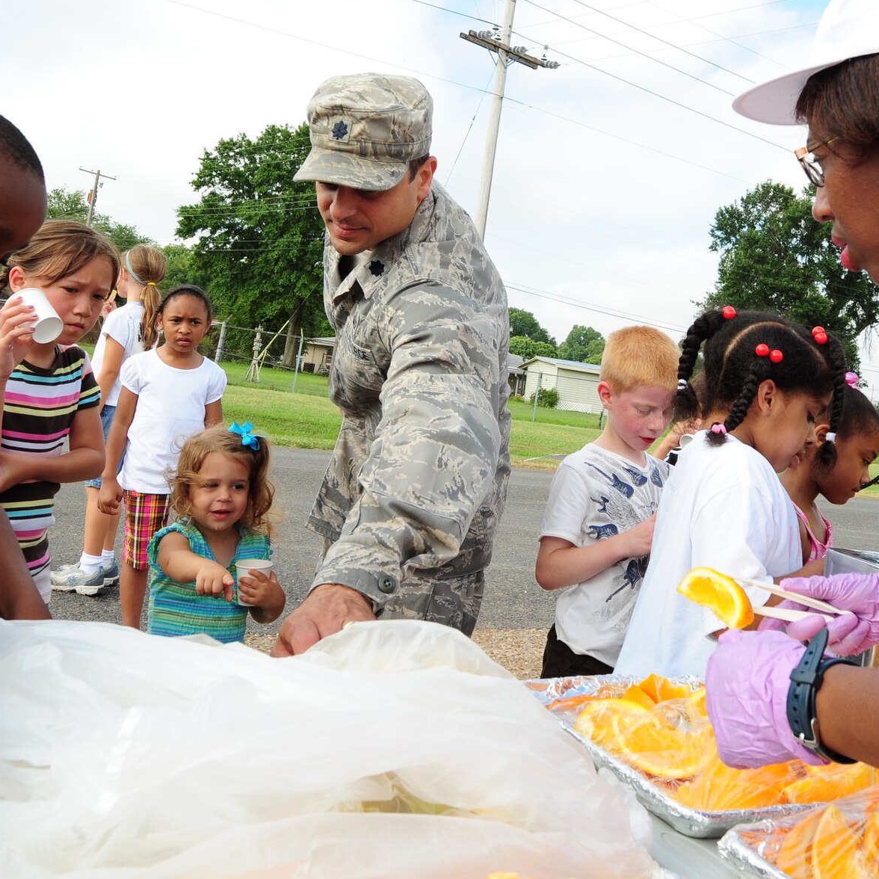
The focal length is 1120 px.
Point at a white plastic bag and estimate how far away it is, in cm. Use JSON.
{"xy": [229, 765], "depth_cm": 75.9}
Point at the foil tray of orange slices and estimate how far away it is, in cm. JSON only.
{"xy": [685, 754], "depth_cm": 106.5}
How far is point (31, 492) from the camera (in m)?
1.899
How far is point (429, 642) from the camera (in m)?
0.960
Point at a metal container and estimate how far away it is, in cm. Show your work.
Location: (637, 778)
Edges: (532, 679), (732, 826)
Span in the image = √((732 − 532)² + (826 − 679)²) = 248 px
Physical span ≈ 22.5 cm
Depth = focal length × physical span ÷ span in the image = 1120 × 22.5 ÷ 248 = 101.6 cm
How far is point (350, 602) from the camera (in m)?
1.100
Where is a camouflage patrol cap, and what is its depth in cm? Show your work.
Location: (366, 129)
Edges: (293, 176), (429, 95)
Span in the image = √((429 − 293)² + (176 − 95)²) = 158 px
Physical span ≈ 19.7 cm
Depth = focal length × physical span ÷ span in the image = 1120 × 19.7 ÷ 158 = 139.6 cm
